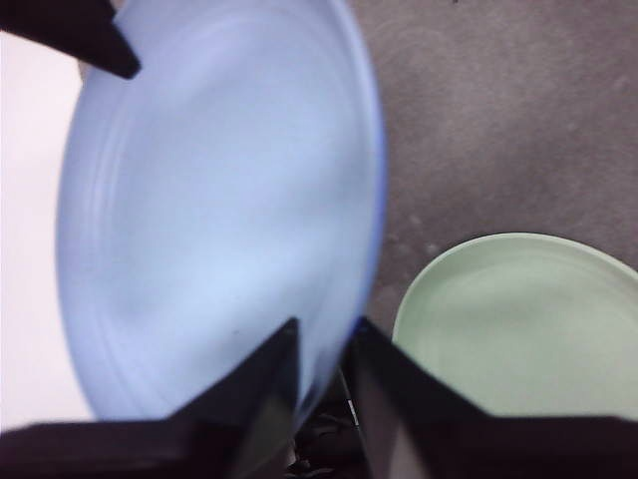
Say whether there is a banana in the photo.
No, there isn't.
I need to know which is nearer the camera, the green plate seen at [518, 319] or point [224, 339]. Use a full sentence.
In the depth comparison of the green plate seen at [518, 319] and point [224, 339], the closer one is point [224, 339].
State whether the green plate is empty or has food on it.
Empty, as far as visible
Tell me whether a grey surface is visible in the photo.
Yes, a grey surface is visible at the upper right.
